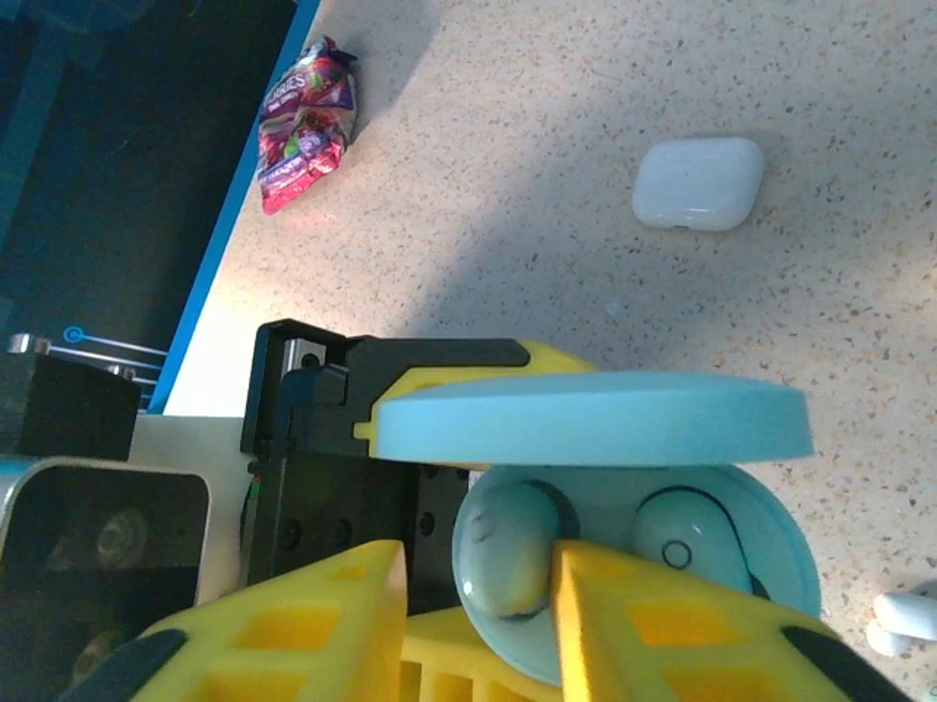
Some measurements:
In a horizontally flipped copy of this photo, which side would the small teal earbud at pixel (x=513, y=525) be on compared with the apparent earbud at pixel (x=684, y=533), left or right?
right
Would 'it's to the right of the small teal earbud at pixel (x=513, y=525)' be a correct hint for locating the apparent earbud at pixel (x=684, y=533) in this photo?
yes
